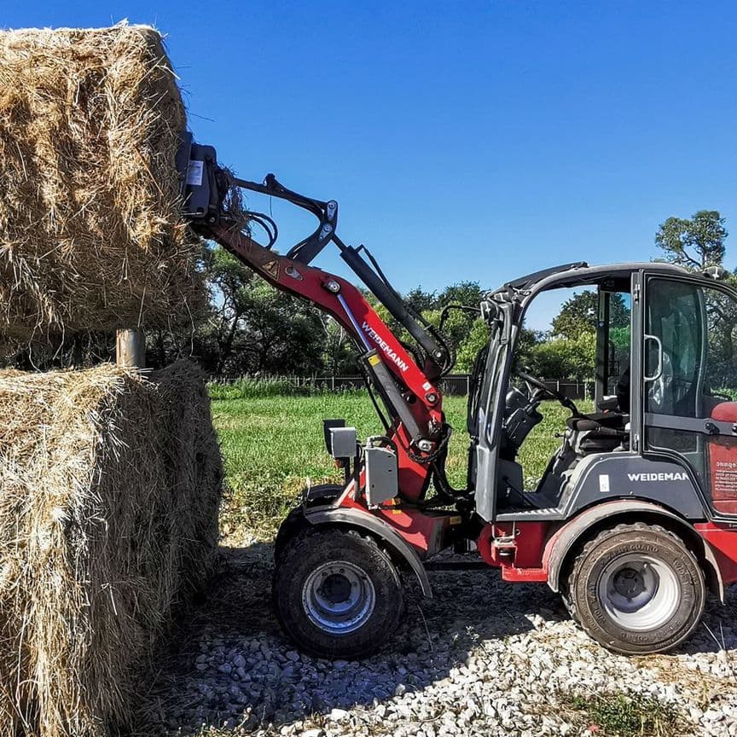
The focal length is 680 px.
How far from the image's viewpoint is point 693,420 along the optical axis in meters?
4.54

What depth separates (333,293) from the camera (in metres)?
4.77

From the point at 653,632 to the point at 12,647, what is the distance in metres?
3.80

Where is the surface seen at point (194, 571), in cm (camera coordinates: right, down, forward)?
(-134, 157, 527)

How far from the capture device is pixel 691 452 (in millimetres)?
4559

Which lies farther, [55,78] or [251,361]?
[251,361]

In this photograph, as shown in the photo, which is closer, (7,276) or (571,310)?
(7,276)

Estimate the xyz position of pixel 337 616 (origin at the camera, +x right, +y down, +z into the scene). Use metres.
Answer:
(-0.21, 1.67, 4.60)

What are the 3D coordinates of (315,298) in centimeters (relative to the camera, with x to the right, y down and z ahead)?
(-37, -49, 477)

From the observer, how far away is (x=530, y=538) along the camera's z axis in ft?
15.5

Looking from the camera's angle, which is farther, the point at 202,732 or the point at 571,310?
the point at 571,310

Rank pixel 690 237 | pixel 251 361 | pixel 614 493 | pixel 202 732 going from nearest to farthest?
pixel 202 732 < pixel 614 493 < pixel 251 361 < pixel 690 237

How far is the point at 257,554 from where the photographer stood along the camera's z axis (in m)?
6.53

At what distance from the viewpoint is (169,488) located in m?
4.66

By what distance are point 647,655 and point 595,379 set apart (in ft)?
6.83

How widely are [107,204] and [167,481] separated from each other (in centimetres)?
186

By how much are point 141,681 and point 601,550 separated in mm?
2954

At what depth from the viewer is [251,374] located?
31.1 m

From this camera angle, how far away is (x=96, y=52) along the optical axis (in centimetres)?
395

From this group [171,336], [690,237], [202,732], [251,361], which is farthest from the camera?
[690,237]

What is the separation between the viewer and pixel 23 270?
4.02 m

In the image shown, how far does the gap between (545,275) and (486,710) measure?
111 inches

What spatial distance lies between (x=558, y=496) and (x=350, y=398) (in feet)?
69.5
